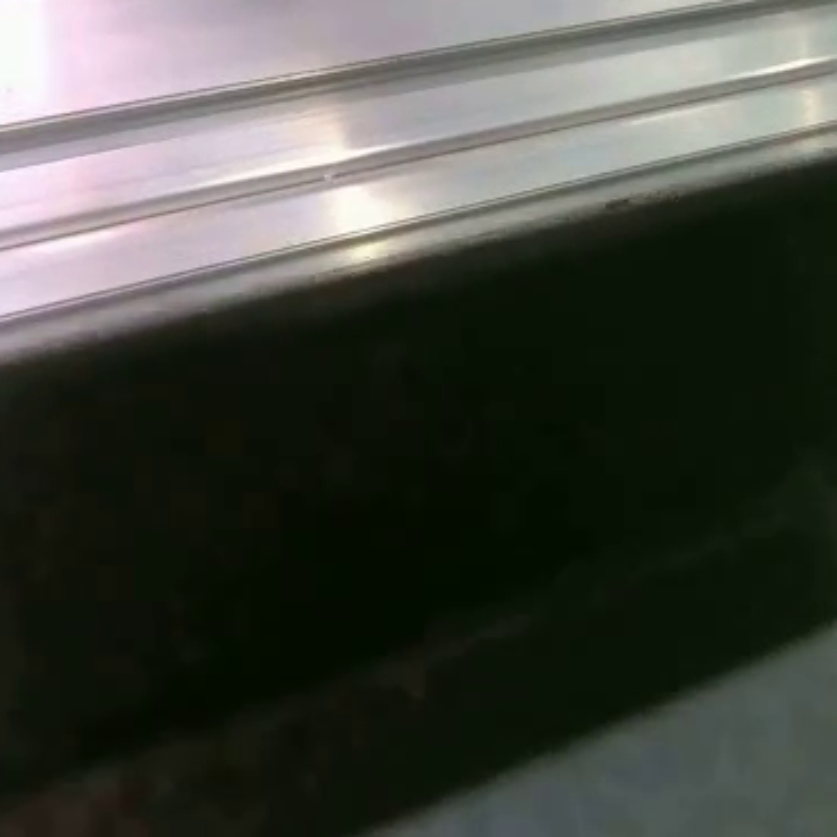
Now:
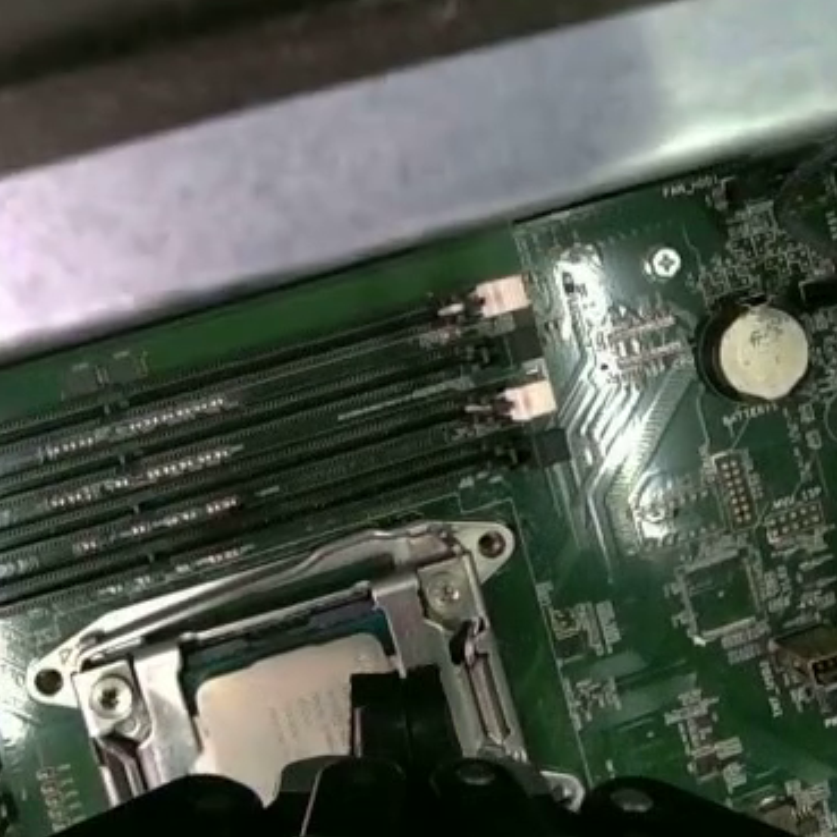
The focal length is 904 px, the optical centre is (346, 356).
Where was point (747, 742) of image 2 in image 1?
out of view
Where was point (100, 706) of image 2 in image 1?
out of view
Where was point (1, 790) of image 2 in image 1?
out of view
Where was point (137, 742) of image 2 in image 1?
out of view
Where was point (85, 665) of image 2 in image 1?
out of view
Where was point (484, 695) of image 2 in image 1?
out of view
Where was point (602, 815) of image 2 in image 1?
on the gripper
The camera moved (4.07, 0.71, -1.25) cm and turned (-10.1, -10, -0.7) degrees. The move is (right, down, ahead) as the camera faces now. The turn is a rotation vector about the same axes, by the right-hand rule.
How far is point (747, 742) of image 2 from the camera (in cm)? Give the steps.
In image 1: out of view, so can't triangulate
Depth ≈ 19.4 cm
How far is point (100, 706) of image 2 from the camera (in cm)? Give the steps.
In image 1: out of view, so can't triangulate
Depth ≈ 17.6 cm
